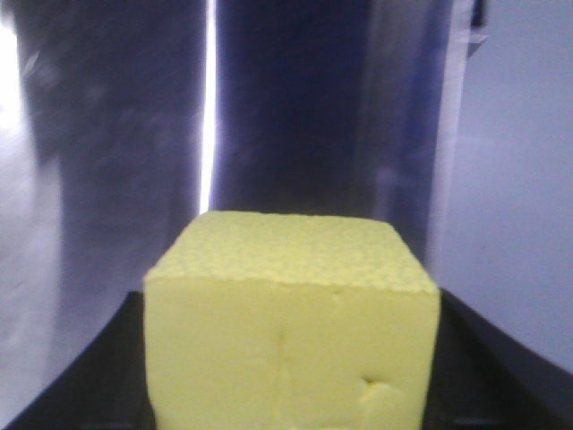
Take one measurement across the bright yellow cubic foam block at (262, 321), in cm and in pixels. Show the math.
Actual size ≈ 5.5 cm
Opposite edges: (144, 321), (437, 321)
Size in the image = 437 − 144 = 293 px
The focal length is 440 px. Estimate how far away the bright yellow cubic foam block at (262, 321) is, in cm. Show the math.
Depth = focal length × actual size / size in the image = 440 × 5.5 / 293 = 8.3 cm
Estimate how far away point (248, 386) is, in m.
0.08
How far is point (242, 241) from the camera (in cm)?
10.0
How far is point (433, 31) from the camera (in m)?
0.21
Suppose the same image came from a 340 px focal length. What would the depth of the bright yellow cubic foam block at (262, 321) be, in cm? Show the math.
Depth = focal length × actual size / size in the image = 340 × 5.5 / 293 = 6.4 cm
